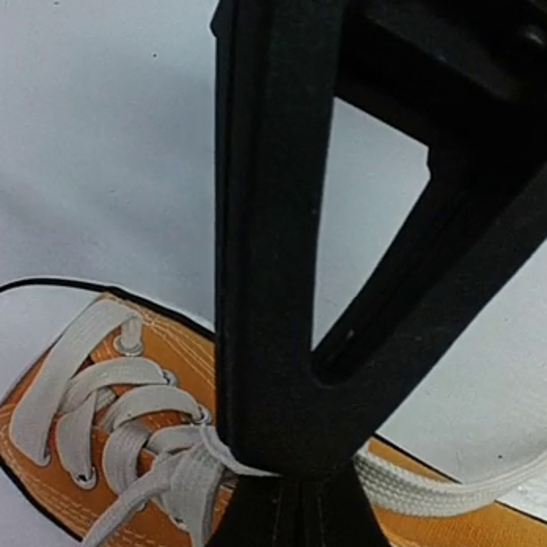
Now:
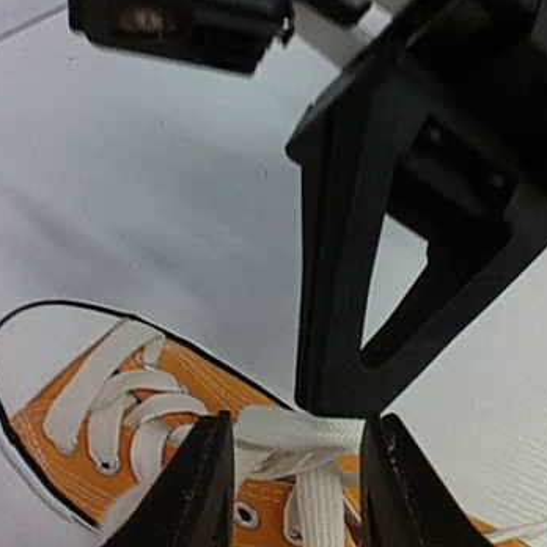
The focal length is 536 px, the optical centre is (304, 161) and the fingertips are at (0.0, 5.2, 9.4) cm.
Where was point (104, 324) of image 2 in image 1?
[79, 303]
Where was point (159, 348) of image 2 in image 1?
[139, 329]
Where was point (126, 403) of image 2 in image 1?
[99, 401]
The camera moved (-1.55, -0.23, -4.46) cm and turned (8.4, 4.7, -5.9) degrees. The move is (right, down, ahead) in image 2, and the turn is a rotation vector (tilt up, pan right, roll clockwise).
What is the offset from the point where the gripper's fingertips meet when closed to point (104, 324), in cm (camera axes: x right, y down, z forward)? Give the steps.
Same point in image 1: (79, 303)
Lens distortion: noticeable, but triangulation still works here
Corrected for the turn = (79, 303) rotated by (-8.4, -4.7, 5.9) degrees = (-7, 370)
Disparity in x = -7 - 104 = -111 px
Pixels from centre = -7 - 304 = -311 px
Depth = (focal length × move right - pixels from centre × move ahead) / disparity = (536 × (-1.55) - (-311) × (-4.46)) / (-111) = (-830.8 - 1387.06) / (-111) = -2217.86 / (-111) = 20.0 cm
Right of the camera ≈ -8.1 cm
Down from the camera ≈ 6.6 cm
Offset = (right, down, depth) - fingertips = (-8.1, 6.6, 20.0) - (0.0, 5.2, 9.4) = (-8.1, 1.4, 10.6) cm
Between the fingers? no
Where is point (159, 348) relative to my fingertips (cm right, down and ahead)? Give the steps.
Same point in image 1: (139, 329)
Lens distortion: noticeable, but triangulation still works here
Corrected for the turn = (139, 329) rotated by (-8.4, -4.7, 5.9) degrees = (56, 405)
Disparity in x = 56 - 159 = -103 px
Pixels from centre = 56 - 304 = -248 px
Depth = (focal length × move right - pixels from centre × move ahead) / disparity = (536 × (-1.55) - (-248) × (-4.46)) / (-103) = (-830.8 - 1106.08) / (-103) = -1936.88 / (-103) = 18.8 cm
Right of the camera ≈ -5.4 cm
Down from the camera ≈ 7.0 cm
Offset = (right, down, depth) - fingertips = (-5.4, 7.0, 18.8) - (0.0, 5.2, 9.4) = (-5.4, 1.8, 9.4) cm
Between the fingers? no
